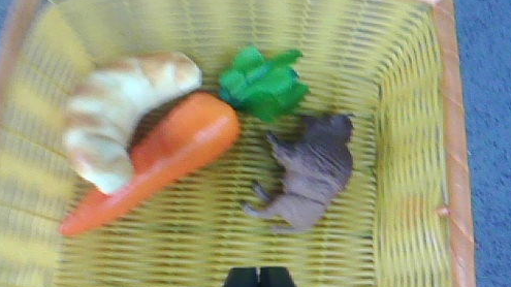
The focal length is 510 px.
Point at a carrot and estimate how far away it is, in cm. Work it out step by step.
Position in the image: (200, 128)
Edge pixels: (82, 232), (228, 105)
Apparent size = √((228 − 82)² + (232 − 105)²) = 194 px
Actual size ≈ 12.9 cm
Depth = focal length × actual size / apparent size = 510 × 12.9 / 194 = 33.9 cm
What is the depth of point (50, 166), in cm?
34.4
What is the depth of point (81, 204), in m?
0.343
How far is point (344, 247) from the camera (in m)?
0.344
